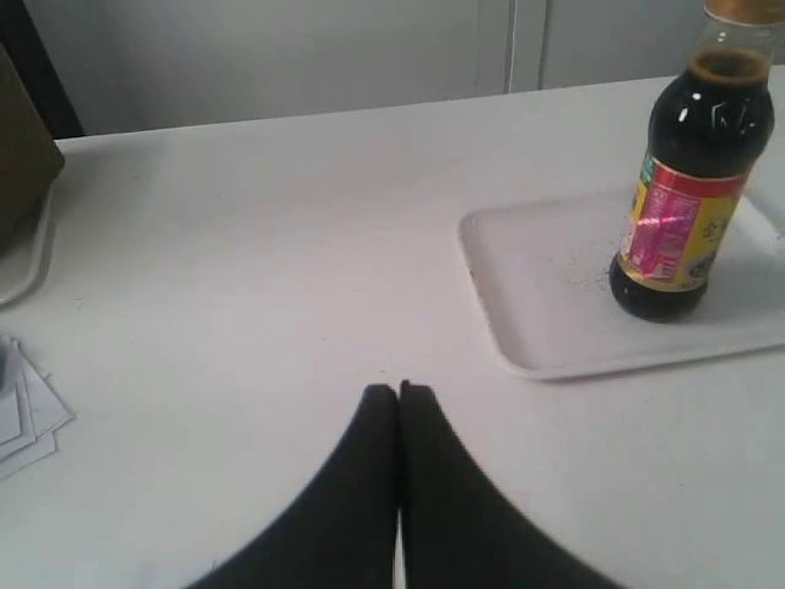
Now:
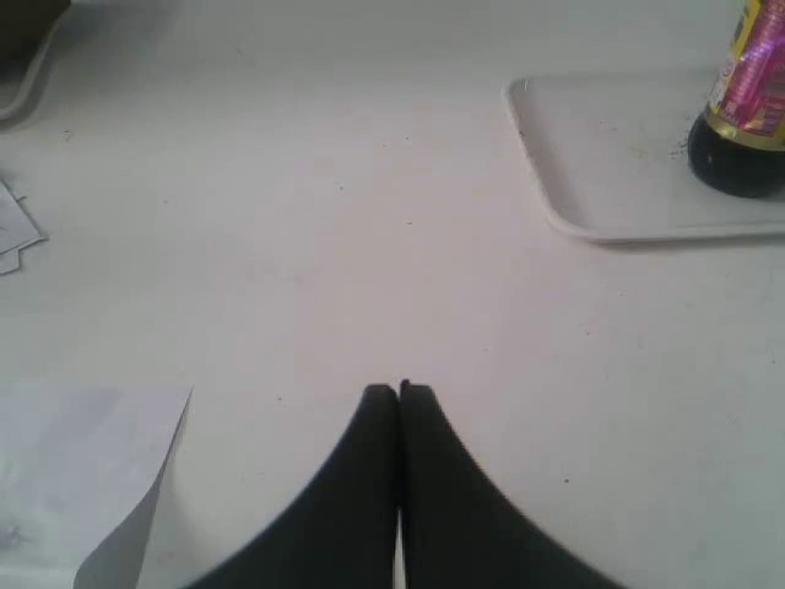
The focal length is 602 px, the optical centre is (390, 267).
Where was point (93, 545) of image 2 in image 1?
out of view
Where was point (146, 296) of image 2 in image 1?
[166, 469]
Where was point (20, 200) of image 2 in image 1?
[46, 378]
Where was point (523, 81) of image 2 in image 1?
[472, 216]
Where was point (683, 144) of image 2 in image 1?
[606, 272]
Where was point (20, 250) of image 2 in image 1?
[53, 432]
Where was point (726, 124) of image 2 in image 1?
[634, 271]
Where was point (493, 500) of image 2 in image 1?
on the gripper
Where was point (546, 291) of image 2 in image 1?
[499, 433]
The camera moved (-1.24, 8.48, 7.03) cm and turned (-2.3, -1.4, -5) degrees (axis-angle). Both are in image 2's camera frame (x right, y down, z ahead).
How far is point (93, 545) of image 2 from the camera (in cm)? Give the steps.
In image 1: out of view, so can't triangulate
Depth by eye ≈ 22.7 cm
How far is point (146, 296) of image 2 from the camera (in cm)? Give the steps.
In image 1: (166, 469)
Lens distortion: small
Corrected for the turn = (166, 469) rotated by (2.3, 1.4, 5) degrees = (170, 422)
Parallax in y = 422 − 296 = 126 px
Pixels from centre = 422 − 267 = 155 px
Depth = (focal length × move down − pixels from centre × move ahead) / parallax = (602 × 8.48 − 155 × 7.03) / 126 = (5104.96 − 1089.65) / 126 = 4015.31 / 126 = 31.9 cm
